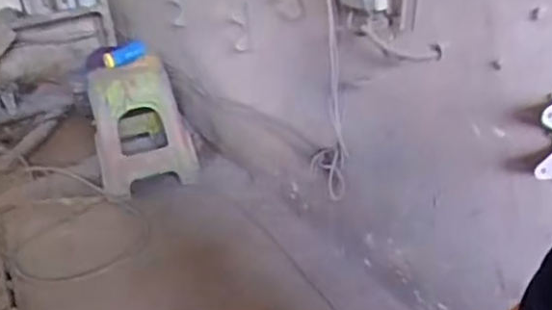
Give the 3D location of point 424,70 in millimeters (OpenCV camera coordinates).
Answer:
(301, -171, 1303)

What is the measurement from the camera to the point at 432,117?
1.362m

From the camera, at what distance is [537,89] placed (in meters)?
1.096

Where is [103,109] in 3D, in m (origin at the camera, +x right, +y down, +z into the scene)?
(-0.711, -0.189, 2.570)

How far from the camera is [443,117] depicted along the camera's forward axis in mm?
1356

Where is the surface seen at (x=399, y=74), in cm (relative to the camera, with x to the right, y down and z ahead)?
(25.9, -16.9, 134.5)

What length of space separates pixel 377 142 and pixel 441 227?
0.257m

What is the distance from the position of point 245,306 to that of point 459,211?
72.0 cm

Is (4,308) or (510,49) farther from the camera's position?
(4,308)

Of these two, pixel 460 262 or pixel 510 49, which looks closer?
pixel 510 49

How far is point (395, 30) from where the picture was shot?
4.521 feet

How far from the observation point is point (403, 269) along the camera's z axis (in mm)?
1661

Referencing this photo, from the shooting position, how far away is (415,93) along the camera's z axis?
1.342 m

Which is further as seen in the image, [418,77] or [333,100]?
[333,100]

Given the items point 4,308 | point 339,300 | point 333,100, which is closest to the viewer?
point 333,100

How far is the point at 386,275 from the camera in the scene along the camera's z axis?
1764mm

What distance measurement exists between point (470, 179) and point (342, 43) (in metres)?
0.447

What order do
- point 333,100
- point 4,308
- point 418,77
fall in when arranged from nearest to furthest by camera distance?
point 418,77 → point 333,100 → point 4,308

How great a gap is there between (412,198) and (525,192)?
1.234 ft

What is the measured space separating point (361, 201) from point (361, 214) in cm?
5.4

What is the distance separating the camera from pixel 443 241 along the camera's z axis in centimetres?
152.4

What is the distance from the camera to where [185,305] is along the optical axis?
1.831m

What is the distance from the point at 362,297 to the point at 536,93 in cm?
92.9
